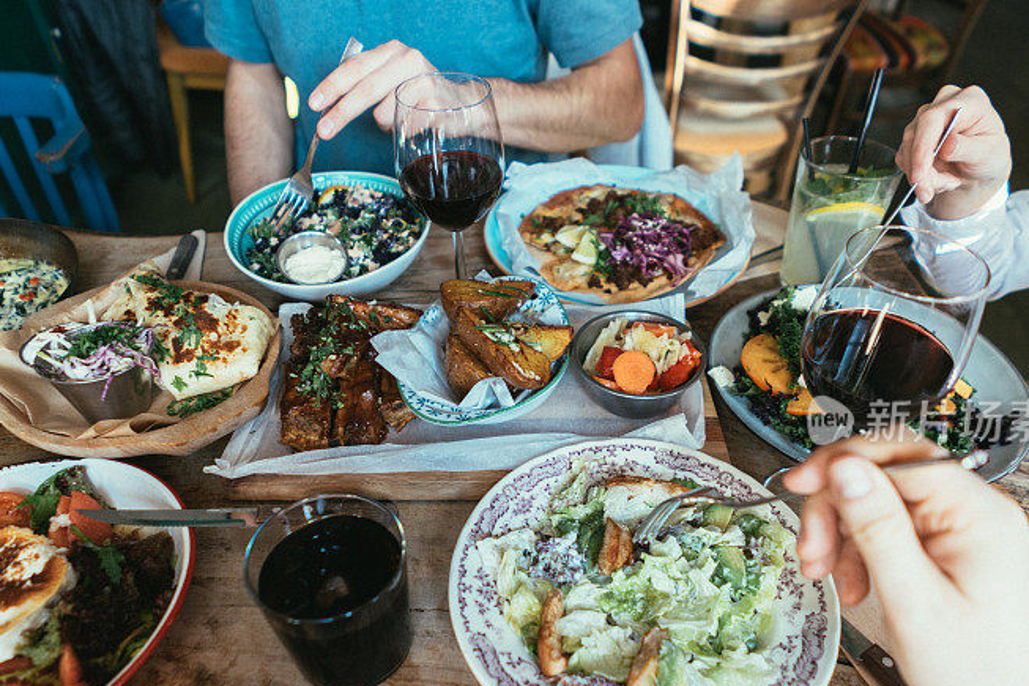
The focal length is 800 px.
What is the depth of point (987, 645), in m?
0.37
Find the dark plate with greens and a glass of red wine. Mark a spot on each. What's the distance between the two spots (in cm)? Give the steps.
Dark plate with greens: at (791, 429), depth ≈ 56.6 cm
Glass of red wine: at (894, 325), depth ≈ 45.7 cm
Difference in the image plane ≈ 6.5 cm
Depth difference = 56.6 - 45.7 = 10.9 cm
Total distance = √(difference in the image plane² + depth difference²) = √(6.5² + 10.9²) = 12.7 cm
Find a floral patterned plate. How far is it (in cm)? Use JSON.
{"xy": [523, 675], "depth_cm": 44.4}
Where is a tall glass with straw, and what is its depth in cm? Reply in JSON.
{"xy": [835, 194], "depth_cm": 67.8}
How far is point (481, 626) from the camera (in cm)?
46.1
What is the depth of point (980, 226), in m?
0.66
